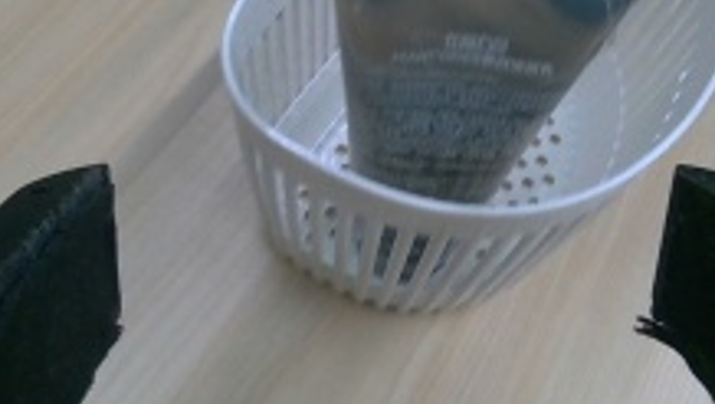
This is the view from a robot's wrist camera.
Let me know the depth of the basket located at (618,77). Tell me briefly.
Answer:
Estimated at 10.4 inches.
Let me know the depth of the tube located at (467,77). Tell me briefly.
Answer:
Estimated at 6.2 inches.
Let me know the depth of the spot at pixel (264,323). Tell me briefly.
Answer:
Estimated at 9.8 inches.
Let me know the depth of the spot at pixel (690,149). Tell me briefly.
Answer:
Estimated at 11.5 inches.
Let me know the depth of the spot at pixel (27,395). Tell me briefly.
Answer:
Estimated at 2.9 inches.
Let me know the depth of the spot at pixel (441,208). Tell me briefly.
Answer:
Estimated at 6.3 inches.
